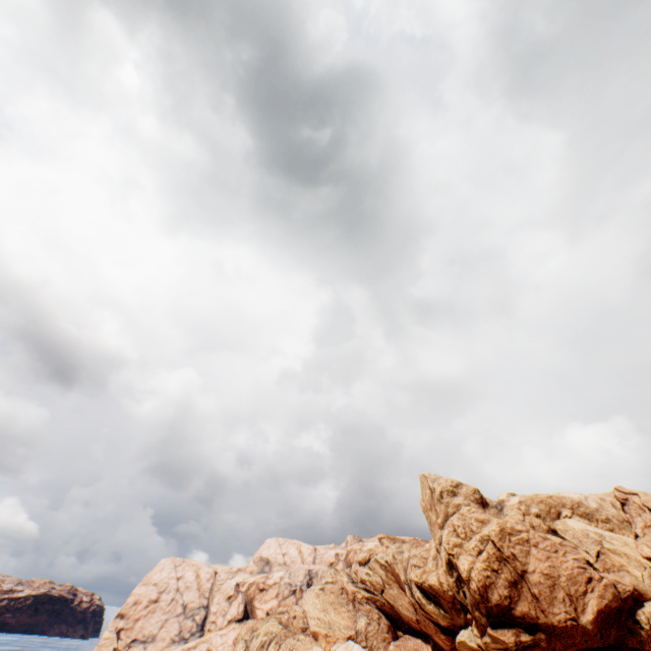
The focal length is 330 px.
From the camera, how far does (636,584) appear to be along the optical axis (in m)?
45.9

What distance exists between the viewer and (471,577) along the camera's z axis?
4919cm

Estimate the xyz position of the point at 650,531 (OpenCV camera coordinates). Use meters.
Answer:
(52.29, 33.14, 52.38)

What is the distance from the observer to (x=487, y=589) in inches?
1876

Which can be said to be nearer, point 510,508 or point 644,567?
point 644,567

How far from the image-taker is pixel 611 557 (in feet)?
164

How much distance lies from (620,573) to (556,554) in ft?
31.3

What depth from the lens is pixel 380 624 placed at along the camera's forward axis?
78.6 m

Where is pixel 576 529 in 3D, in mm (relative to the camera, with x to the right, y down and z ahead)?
(41958, 34128, 54469)

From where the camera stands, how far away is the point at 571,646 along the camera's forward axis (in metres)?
43.6

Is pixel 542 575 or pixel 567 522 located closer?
pixel 542 575

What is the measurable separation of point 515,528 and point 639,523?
22297mm

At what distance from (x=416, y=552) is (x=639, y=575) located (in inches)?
1580

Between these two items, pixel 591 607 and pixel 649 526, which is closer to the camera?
pixel 591 607

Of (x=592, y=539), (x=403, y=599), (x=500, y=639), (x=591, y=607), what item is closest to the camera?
(x=591, y=607)

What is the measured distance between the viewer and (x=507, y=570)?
4809 centimetres

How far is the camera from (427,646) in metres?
72.2

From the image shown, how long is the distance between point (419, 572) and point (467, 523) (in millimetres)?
23236

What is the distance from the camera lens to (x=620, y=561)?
49.3 metres

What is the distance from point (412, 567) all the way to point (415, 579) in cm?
314

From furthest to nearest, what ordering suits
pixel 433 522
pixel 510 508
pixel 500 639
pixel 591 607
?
pixel 433 522 → pixel 510 508 → pixel 500 639 → pixel 591 607

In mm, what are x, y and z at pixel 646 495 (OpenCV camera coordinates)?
(58694, 31161, 59531)

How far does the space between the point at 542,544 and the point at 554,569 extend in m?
3.62
